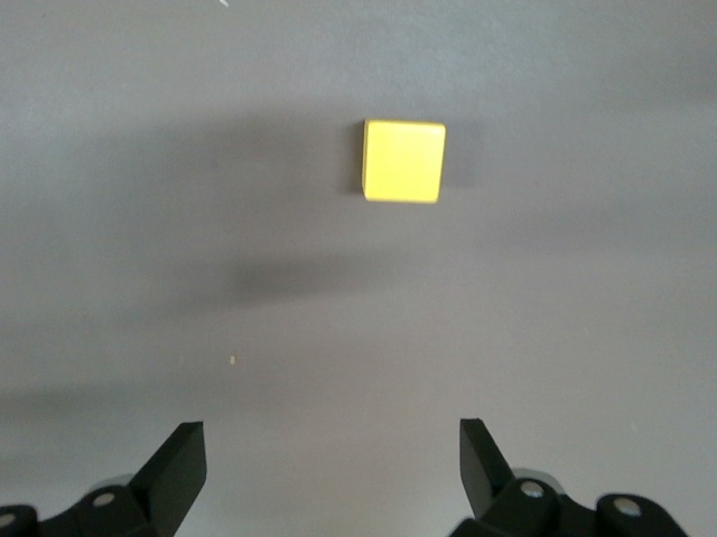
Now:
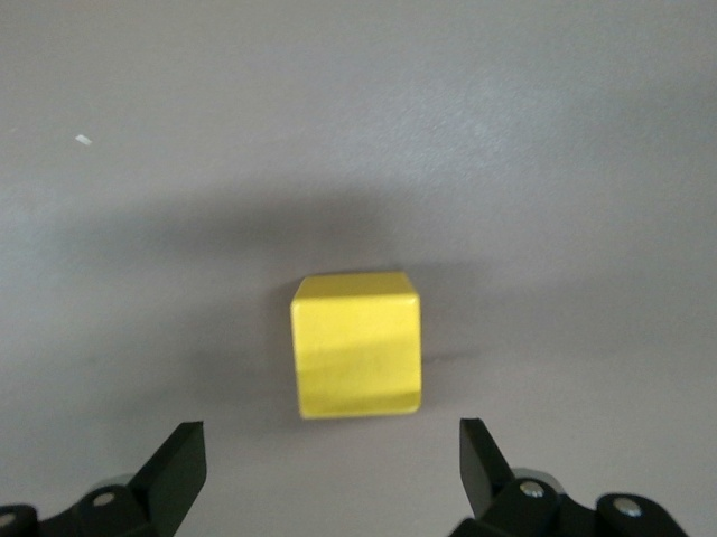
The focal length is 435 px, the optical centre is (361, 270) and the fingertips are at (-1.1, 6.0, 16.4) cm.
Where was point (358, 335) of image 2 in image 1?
[405, 150]
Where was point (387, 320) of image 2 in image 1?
[424, 142]
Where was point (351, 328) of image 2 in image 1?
[401, 144]
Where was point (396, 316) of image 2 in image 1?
[430, 140]
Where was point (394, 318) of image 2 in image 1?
[429, 141]
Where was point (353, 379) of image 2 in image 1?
[398, 179]
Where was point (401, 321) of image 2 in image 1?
[433, 144]
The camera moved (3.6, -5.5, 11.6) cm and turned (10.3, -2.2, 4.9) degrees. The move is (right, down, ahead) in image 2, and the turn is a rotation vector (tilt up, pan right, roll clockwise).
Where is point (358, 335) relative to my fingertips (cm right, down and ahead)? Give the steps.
Match in image 1: (405, 150)
Lens distortion: small
Without the rotation = (405, 150) rotated by (-10.3, 2.2, -4.9) degrees = (413, 227)
Shift in y = 227 − 335 = -108 px
Pixels from centre = 227 − 270 = -43 px
Depth = (focal length × move down − pixels from centre × move ahead) ÷ shift = (435 × (-5.5) − (-43) × 11.6) ÷ (-108) = (-2392.5 − (-498.8)) ÷ (-108) = -1893.7 ÷ (-108) = 17.5 cm
Right of the camera = (x − centre x) × depth ÷ focal length = (358 − 361) × 17.5 ÷ 435 = -0.1 cm
Down from the camera = (y − centre y) × depth ÷ focal length = (335 − 270) × 17.5 ÷ 435 = 2.6 cm
From the fingertips = (right, down, depth) − fingertips = (-0.1, 2.6, 17.5) − (-1.1, 6.0, 16.4) = (1.0, -3.4, 1.1) cm
Would the fingertips close on that exact spot? no
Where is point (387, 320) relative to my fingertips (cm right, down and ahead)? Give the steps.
Match in image 1: (424, 142)
Lens distortion: small
Without the rotation = (424, 142) rotated by (-10.3, 2.2, -4.9) degrees = (431, 218)
Shift in y = 218 − 320 = -102 px
Pixels from centre = 218 − 270 = -52 px
Depth = (focal length × move down − pixels from centre × move ahead) ÷ shift = (435 × (-5.5) − (-52) × 11.6) ÷ (-102) = (-2392.5 − (-603.2)) ÷ (-102) = -1789.3 ÷ (-102) = 17.5 cm
Right of the camera = (x − centre x) × depth ÷ focal length = (387 − 361) × 17.5 ÷ 435 = 1.0 cm
Down from the camera = (y − centre y) × depth ÷ focal length = (320 − 270) × 17.5 ÷ 435 = 2.0 cm
From the fingertips = (right, down, depth) − fingertips = (1.0, 2.0, 17.5) − (-1.1, 6.0, 16.4) = (2.1, -4.0, 1.1) cm
Would the fingertips close on that exact spot? no
